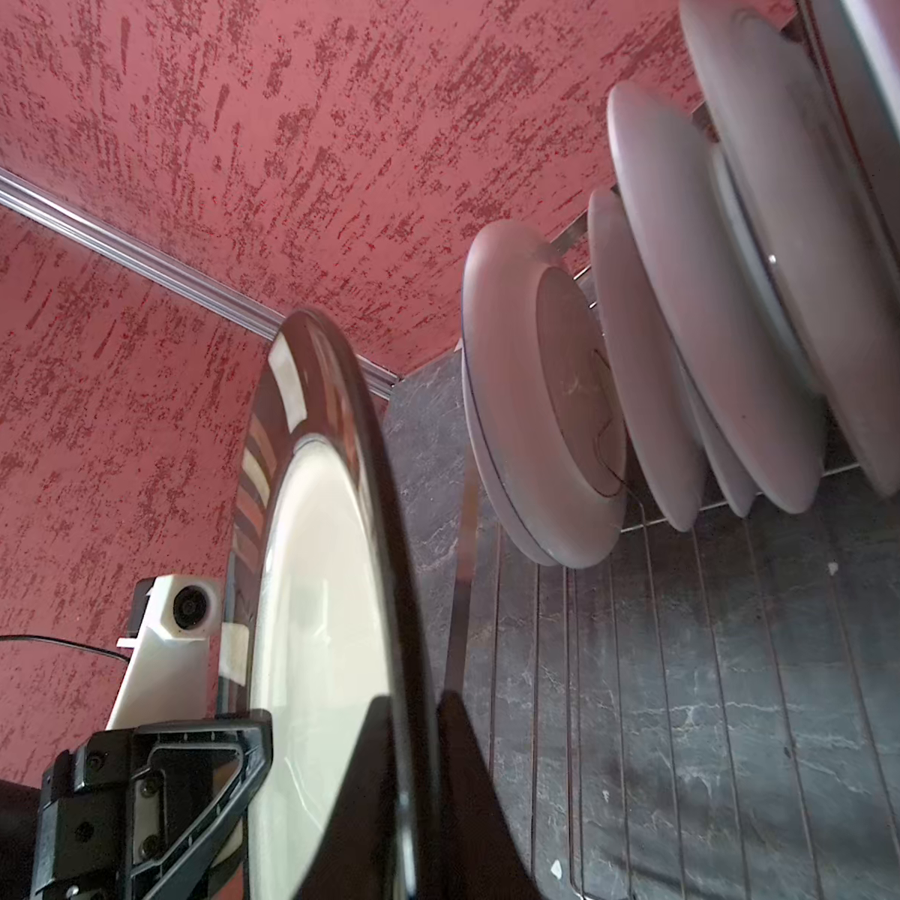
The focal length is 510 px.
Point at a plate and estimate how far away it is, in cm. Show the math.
Pixel: (769, 417)
Edges: (622, 82), (806, 509)
Apparent size = √((806 - 622)² + (509 - 82)²) = 465 px
True size ≈ 17.7 cm
Distance = focal length · true size / apparent size = 510 · 17.7 / 465 = 19.4 cm
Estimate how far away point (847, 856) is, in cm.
21.7
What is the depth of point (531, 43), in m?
0.370
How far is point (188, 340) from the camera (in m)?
0.811
